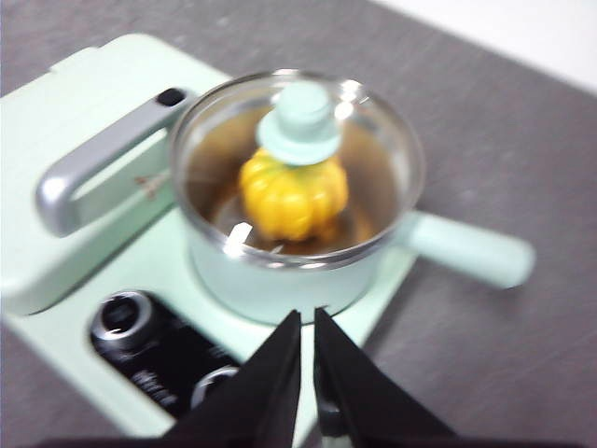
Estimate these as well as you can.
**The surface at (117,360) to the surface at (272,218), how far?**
Approx. 13.5 centimeters

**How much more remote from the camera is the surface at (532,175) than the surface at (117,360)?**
Approx. 20.6 centimeters

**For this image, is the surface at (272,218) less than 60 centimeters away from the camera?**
Yes

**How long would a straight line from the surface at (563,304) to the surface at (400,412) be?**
Approx. 38.0 centimeters

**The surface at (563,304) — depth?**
Approx. 38.2 centimeters

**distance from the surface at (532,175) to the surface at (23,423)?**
Approx. 52.1 centimeters

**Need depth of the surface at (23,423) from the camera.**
Approx. 29.1 centimeters

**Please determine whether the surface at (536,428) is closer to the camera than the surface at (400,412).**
No

